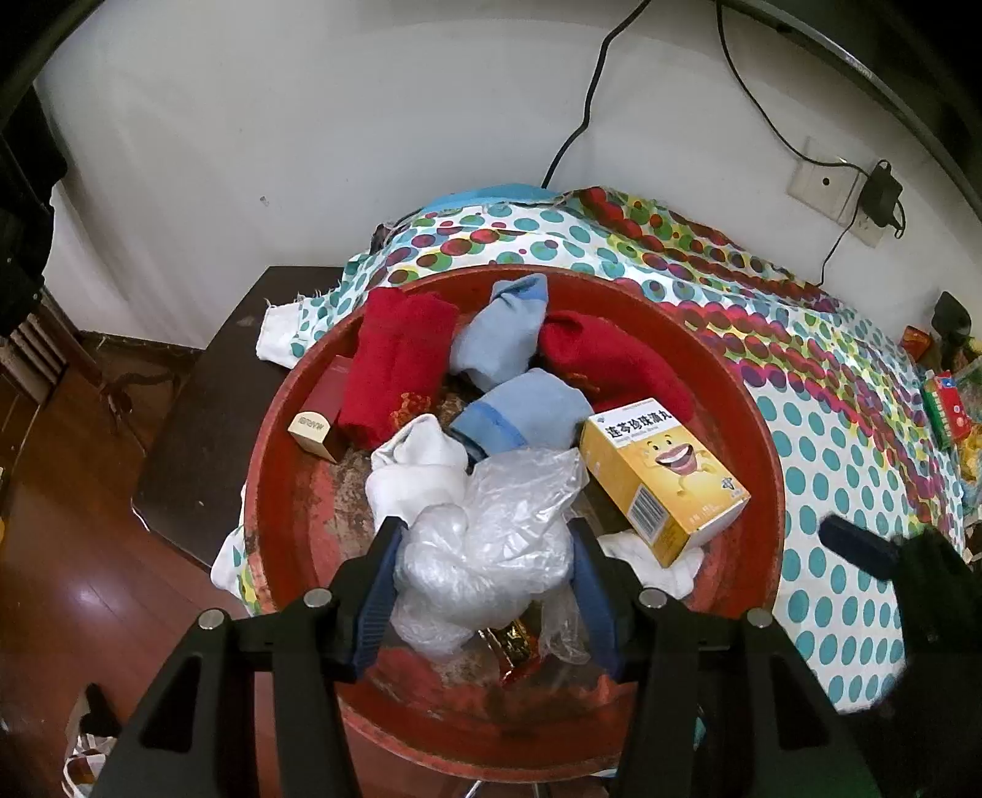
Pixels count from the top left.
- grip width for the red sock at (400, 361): 5.3 cm
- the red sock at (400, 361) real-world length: 8.6 cm
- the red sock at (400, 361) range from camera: 19.9 cm
